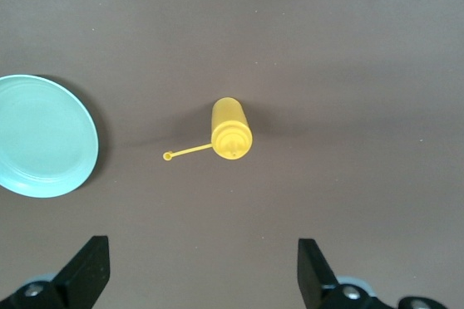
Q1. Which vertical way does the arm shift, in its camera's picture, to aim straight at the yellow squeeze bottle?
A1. up

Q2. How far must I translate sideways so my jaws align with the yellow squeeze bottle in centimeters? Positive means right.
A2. +1.7

